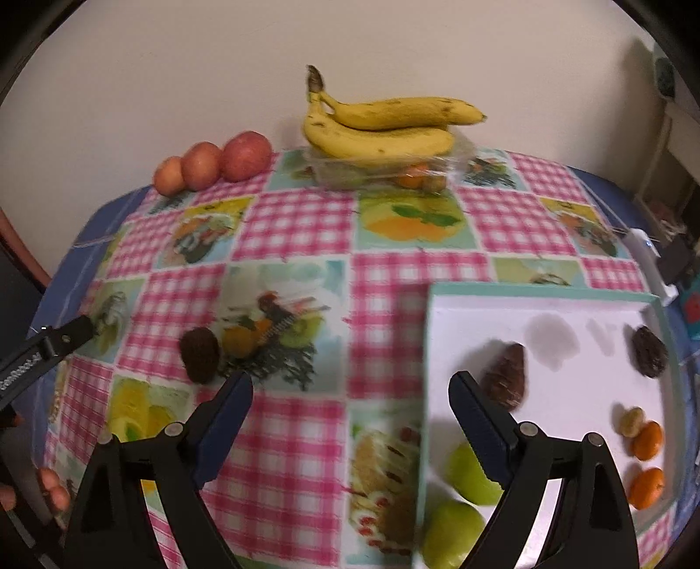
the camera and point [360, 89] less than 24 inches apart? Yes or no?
Yes
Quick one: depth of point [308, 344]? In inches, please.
About 7.6 inches
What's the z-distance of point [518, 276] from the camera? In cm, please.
About 19.6 centimetres
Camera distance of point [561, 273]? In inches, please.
About 7.6 inches
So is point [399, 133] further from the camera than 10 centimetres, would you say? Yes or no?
Yes
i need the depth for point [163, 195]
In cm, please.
About 34.6 centimetres
